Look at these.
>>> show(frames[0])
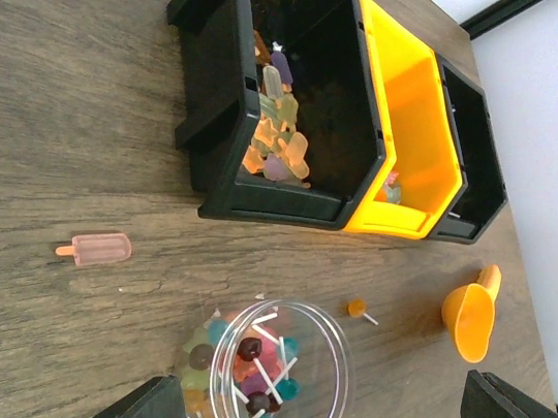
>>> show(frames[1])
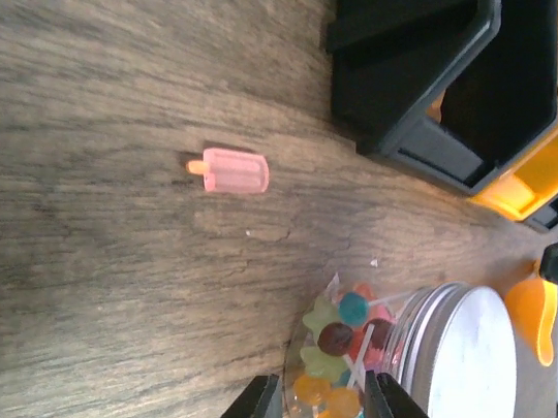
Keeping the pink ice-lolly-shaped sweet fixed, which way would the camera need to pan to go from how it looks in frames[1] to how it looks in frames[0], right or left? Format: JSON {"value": "right"}
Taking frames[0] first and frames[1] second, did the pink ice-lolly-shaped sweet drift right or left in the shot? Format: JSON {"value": "right"}
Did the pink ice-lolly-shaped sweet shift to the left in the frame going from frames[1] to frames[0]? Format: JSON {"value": "yes"}
